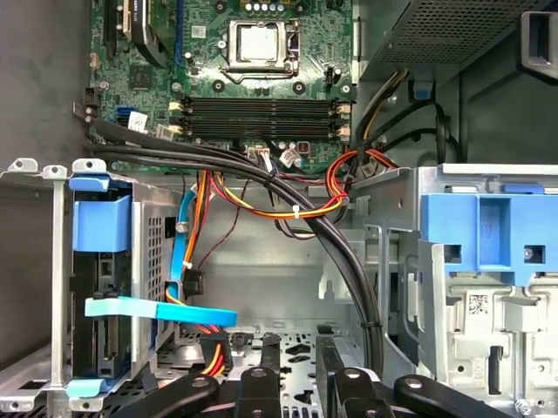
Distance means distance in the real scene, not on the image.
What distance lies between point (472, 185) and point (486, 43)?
15.0 cm

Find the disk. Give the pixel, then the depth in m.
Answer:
(106,335), 0.182 m

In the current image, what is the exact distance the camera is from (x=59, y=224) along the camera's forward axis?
7.05 inches

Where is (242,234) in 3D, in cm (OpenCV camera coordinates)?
(-3.5, 2.1, 33.5)

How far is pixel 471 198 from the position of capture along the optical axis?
0.547 ft

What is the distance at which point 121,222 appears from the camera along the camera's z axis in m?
0.181

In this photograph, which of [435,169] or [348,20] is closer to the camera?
[435,169]

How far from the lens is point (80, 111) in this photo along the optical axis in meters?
0.307

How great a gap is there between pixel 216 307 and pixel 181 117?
7.08 inches

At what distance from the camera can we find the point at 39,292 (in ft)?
0.833

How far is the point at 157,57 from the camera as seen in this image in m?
0.277

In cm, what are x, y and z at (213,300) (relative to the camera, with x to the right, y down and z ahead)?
(-6.4, 8.4, 33.3)

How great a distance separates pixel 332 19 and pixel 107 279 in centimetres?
29.5

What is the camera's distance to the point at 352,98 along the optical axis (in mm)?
329

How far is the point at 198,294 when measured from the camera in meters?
0.301

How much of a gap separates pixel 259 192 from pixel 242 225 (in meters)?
0.036

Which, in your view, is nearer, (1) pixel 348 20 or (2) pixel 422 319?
(2) pixel 422 319

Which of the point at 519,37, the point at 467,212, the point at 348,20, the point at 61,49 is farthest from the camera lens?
the point at 348,20

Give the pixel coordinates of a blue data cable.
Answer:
(161,310)
